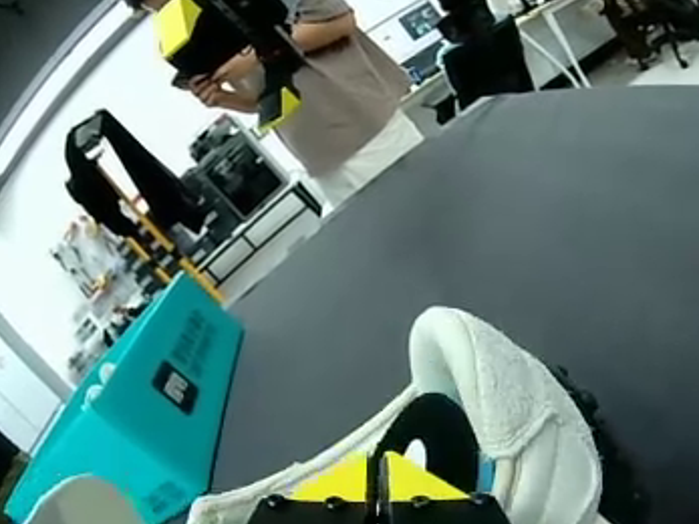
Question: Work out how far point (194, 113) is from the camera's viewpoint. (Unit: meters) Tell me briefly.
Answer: The distance from the camera to point (194, 113) is 2.77 m.

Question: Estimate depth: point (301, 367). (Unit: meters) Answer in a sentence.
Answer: From where the picture was taken, point (301, 367) is about 0.43 m away.

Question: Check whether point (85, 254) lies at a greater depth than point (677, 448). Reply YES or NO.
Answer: YES

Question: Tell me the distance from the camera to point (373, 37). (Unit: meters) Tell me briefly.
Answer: The scene depth at point (373, 37) is 2.73 m.

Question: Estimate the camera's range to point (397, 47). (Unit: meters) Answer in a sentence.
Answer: In this image, the depth of point (397, 47) is roughly 2.76 m.

